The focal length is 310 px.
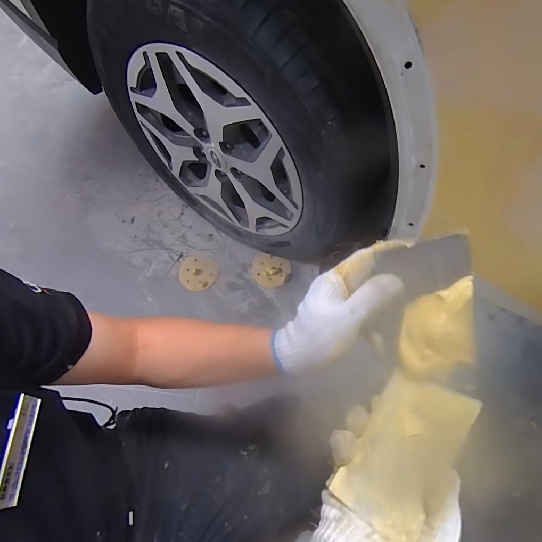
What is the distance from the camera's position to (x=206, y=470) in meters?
0.493

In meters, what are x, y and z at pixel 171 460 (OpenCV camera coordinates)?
(-0.158, 0.301, 0.486)

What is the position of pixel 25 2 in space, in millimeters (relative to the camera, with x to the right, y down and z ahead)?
(-551, -601, 685)

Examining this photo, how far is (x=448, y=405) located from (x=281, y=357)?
0.155 metres

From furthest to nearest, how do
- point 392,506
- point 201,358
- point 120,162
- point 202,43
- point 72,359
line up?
1. point 120,162
2. point 202,43
3. point 201,358
4. point 72,359
5. point 392,506

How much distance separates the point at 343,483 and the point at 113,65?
0.839m

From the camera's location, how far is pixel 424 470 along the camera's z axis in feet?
0.860

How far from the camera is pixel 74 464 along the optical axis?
0.289 metres

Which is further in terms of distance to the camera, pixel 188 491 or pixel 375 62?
pixel 188 491

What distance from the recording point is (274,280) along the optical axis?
93.9cm

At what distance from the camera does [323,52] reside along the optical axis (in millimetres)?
395

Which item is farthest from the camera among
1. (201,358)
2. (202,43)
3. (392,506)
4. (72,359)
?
(202,43)

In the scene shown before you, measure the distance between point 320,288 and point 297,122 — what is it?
28.6cm

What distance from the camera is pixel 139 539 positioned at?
410mm

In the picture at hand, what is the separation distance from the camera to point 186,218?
3.452 ft

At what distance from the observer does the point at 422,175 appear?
38.3cm

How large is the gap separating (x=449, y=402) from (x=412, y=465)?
2.47 inches

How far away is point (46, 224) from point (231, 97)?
3.387 feet

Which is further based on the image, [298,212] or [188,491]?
[298,212]

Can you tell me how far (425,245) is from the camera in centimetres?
25.7

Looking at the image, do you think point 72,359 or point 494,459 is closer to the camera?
point 72,359

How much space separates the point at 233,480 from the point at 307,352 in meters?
0.342

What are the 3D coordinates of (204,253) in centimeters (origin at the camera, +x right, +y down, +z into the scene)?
(-21.6, -5.6, 99.4)
